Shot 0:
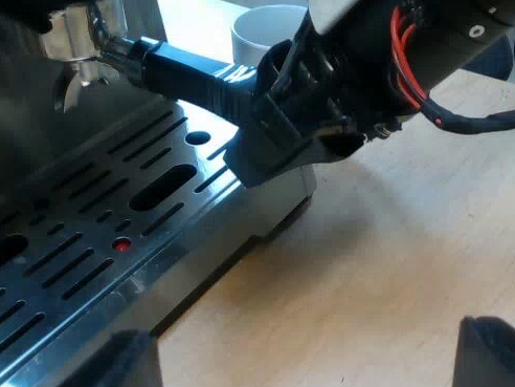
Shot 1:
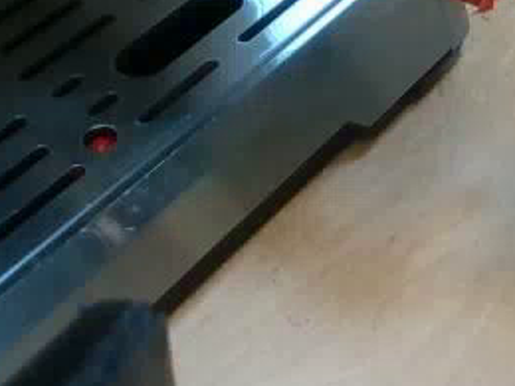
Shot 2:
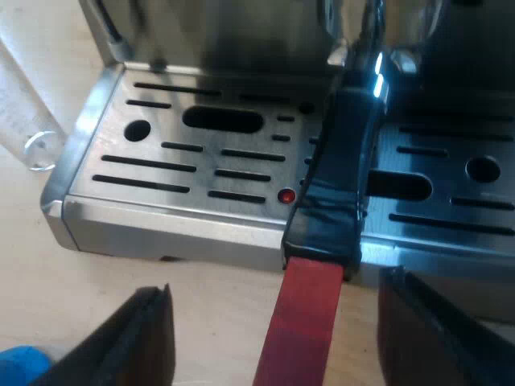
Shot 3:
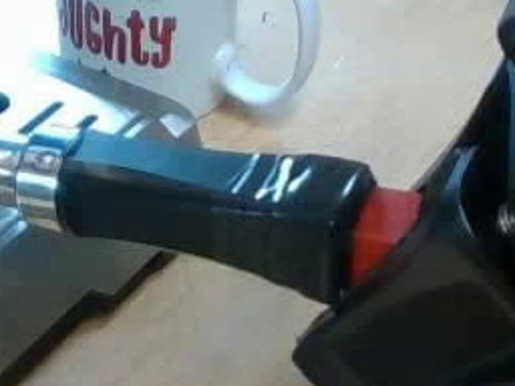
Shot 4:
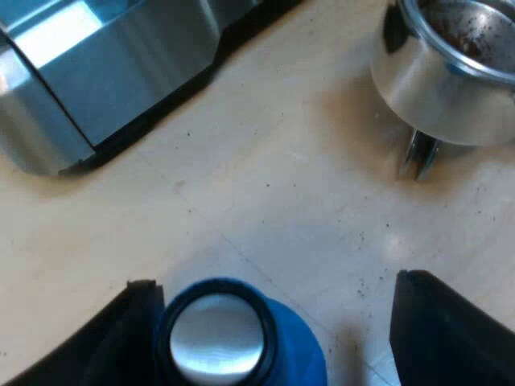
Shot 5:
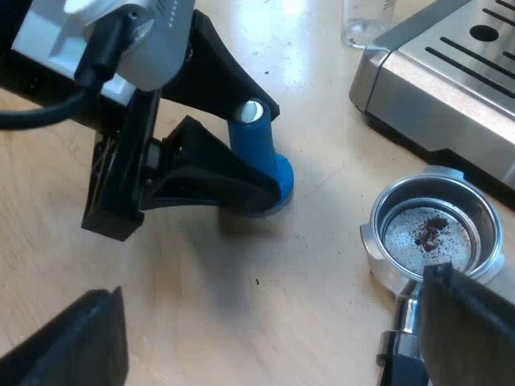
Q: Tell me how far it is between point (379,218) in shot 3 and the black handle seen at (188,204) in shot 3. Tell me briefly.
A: ~1.7 in
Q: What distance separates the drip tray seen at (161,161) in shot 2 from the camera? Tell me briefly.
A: 12.6 in.
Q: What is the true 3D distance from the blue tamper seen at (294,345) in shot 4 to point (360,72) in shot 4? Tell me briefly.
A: Looks like 4.8 in.
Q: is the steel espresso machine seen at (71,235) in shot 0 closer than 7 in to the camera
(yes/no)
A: No
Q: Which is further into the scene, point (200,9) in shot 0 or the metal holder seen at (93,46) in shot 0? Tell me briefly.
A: Farther: point (200,9) in shot 0
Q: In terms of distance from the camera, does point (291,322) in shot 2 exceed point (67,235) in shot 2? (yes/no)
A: No
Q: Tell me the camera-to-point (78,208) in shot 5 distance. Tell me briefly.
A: It's about 13.2 in away.
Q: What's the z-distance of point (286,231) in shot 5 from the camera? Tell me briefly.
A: 12.3 in from the camera.
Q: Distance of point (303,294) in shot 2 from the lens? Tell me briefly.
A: Its depth is about 6.4 in.
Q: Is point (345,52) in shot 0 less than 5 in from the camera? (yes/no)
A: No
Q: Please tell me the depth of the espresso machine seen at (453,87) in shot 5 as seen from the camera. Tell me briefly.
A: Approximately 11.9 in.
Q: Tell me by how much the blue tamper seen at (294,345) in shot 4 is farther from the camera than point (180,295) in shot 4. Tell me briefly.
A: The gap is 1.8 in.
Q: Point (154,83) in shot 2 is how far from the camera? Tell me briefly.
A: 14.0 in from the camera.
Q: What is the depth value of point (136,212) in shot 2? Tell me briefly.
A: I'd say 12.0 in.
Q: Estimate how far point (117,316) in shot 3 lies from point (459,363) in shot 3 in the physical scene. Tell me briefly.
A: roughly 8.6 in
